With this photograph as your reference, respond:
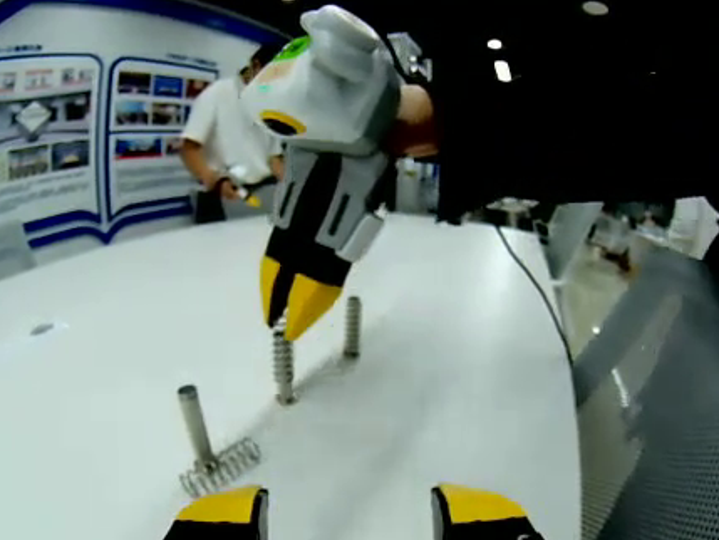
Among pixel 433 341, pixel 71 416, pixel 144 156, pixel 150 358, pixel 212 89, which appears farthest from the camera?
pixel 144 156

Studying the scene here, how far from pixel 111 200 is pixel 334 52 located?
2.311 meters

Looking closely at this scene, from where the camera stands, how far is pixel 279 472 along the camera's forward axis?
0.184m

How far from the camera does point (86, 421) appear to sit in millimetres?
196

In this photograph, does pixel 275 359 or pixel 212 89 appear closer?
pixel 275 359

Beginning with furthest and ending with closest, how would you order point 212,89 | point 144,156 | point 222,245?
point 144,156
point 212,89
point 222,245

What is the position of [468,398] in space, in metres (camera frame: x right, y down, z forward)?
(0.092, 0.104, 0.271)

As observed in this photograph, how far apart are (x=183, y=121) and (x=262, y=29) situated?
125.9cm

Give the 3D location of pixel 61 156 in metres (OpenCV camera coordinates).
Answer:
(-1.685, -0.742, 1.446)

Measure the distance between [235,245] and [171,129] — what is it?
6.228 ft

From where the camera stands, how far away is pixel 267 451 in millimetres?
200

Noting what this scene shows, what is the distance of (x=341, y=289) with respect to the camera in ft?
0.732

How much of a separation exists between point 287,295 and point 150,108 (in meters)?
2.440

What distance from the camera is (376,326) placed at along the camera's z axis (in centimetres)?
40.3

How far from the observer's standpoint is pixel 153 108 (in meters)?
1.954

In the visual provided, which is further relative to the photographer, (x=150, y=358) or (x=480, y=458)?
(x=150, y=358)

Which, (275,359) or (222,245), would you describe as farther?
(222,245)

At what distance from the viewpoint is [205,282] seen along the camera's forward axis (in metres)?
0.545

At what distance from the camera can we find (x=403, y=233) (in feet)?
3.577

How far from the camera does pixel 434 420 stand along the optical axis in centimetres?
24.2

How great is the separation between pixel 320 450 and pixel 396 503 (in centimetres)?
6.3

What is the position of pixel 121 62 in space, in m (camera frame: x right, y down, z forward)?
(-1.471, -1.411, 1.624)

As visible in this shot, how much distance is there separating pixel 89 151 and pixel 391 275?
6.858 ft
